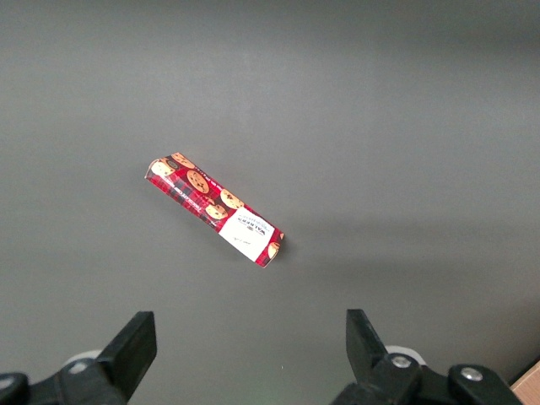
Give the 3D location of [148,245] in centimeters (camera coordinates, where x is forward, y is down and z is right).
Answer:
(58.3, 6.8, -22.2)

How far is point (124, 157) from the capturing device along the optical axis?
551mm

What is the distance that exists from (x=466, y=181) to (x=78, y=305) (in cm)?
73.3

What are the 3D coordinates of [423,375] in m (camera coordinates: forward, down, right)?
(0.097, 0.050, 0.045)

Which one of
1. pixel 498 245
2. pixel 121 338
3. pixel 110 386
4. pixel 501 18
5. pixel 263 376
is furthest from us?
pixel 263 376

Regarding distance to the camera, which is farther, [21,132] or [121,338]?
[21,132]

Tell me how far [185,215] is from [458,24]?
538mm

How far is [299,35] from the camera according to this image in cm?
50.9

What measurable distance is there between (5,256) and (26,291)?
0.264 ft

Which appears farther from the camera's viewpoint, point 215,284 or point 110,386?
point 215,284

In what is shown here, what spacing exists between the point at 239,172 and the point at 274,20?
0.244m

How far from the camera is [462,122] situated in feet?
1.768

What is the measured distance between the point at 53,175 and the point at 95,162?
0.078 meters

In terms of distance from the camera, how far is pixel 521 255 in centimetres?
58.9

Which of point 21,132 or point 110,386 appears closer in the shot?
point 110,386

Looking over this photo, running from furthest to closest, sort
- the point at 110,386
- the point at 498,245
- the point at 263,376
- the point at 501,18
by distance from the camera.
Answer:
the point at 263,376 > the point at 498,245 > the point at 501,18 > the point at 110,386

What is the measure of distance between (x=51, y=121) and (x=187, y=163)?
0.236m

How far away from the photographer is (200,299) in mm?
607

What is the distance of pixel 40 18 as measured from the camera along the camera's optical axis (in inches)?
19.86

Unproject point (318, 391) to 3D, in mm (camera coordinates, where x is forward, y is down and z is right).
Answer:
(659, 373, 93)

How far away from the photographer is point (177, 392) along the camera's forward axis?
0.658 metres

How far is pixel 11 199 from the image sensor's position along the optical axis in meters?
0.563

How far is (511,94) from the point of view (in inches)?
20.89
